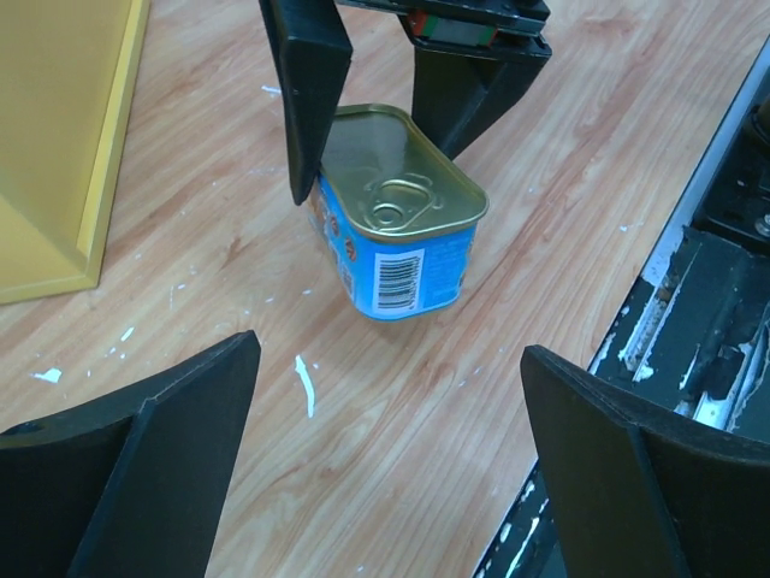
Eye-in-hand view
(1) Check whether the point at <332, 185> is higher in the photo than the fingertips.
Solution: Yes.
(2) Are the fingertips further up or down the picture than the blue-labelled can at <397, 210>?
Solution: In the picture, the fingertips appear further down.
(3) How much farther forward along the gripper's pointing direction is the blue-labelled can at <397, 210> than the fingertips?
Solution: 5.0 centimetres more.
